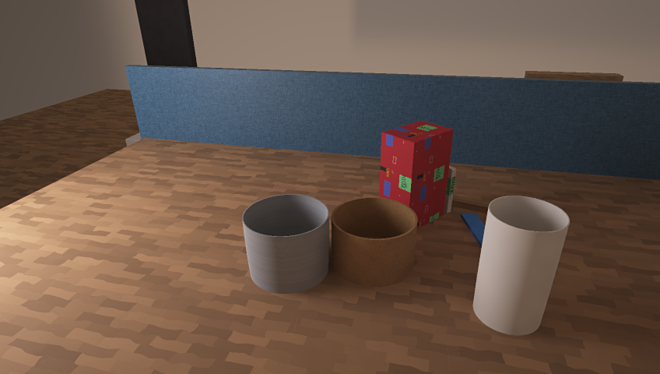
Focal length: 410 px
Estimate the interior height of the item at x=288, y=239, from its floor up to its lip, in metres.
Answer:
0.098m.
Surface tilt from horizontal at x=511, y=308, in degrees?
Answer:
89°.
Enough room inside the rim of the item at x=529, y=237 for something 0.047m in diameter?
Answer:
Yes.
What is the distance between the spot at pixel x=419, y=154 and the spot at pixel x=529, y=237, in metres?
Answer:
0.262m.
